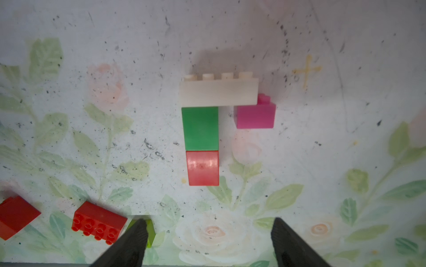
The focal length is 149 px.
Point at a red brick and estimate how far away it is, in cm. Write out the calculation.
Position in the image: (203, 167)
Edge pixels: (187, 168), (219, 168)
Size in the image = 219 - 187 = 32 px
True size ≈ 3.1 cm
Distance from the camera = focal length * true size / size in the image = 149 * 3.1 / 32 = 14.4 cm
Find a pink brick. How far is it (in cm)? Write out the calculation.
Position in the image: (255, 115)
Edge pixels: (235, 111), (275, 110)
Size in the image = sqrt((275 - 235)^2 + (111 - 110)^2) = 40 px
True size ≈ 3.3 cm
Distance from the camera = focal length * true size / size in the image = 149 * 3.3 / 40 = 12.3 cm
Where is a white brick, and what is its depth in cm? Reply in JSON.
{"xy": [219, 92], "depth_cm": 12.2}
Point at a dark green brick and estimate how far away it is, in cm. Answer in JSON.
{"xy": [200, 128], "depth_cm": 13.4}
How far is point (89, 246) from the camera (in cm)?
25.6
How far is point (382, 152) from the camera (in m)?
0.17
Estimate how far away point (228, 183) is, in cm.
19.2
